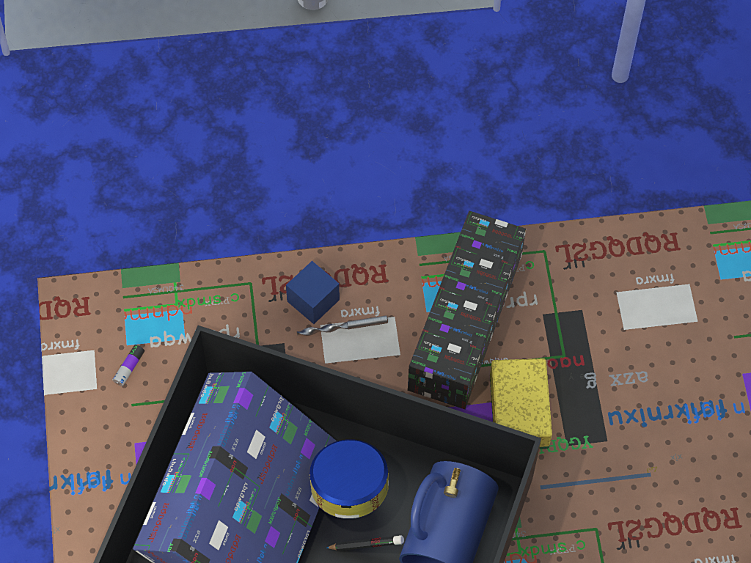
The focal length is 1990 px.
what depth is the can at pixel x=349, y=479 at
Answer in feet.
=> 7.0 feet.
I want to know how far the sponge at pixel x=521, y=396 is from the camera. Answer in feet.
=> 7.4 feet.
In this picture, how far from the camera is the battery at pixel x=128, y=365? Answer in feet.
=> 7.6 feet.
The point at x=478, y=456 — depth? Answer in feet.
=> 7.4 feet.
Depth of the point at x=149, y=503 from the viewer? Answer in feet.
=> 7.3 feet.
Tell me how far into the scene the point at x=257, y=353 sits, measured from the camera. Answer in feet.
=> 7.2 feet.
